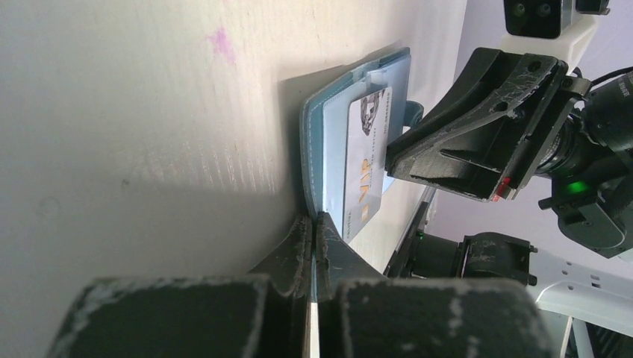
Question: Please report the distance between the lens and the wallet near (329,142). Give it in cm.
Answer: Somewhere near 13.5 centimetres.

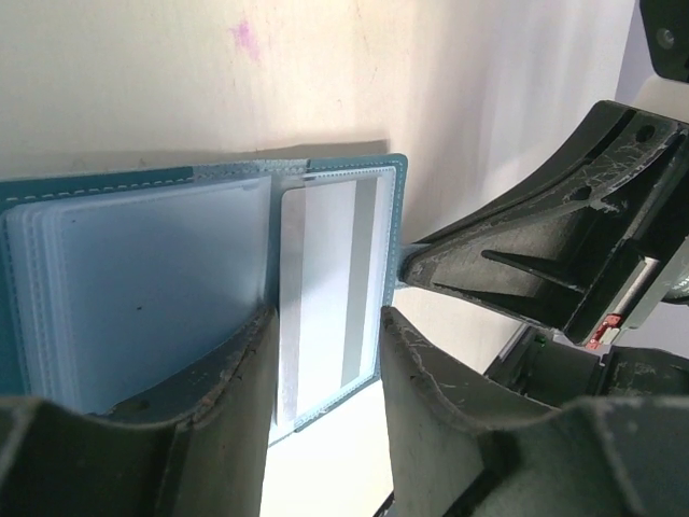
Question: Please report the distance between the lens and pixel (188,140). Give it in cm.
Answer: Somewhere near 11.7 centimetres.

